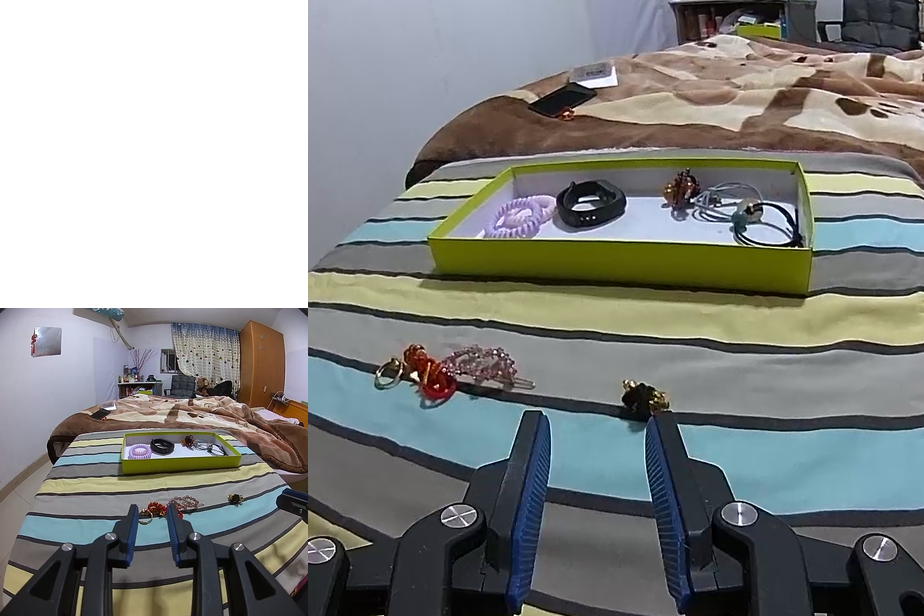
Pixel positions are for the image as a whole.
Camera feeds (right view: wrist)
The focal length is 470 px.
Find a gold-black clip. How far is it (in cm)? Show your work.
Pixel: (645, 397)
Endpoints: (621, 397), (669, 406)
Size in the image = √((669 - 621)² + (406 - 397)²) = 49 px
Real size ≈ 2.4 cm
Distance = focal length · real size / size in the image = 470 · 2.4 / 49 = 23.0 cm
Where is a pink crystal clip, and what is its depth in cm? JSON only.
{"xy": [484, 365], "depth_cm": 25.9}
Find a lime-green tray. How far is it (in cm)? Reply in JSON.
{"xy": [621, 268], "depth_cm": 30.3}
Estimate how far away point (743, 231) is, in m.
0.338
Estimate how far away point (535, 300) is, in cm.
31.2
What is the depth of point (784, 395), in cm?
21.4
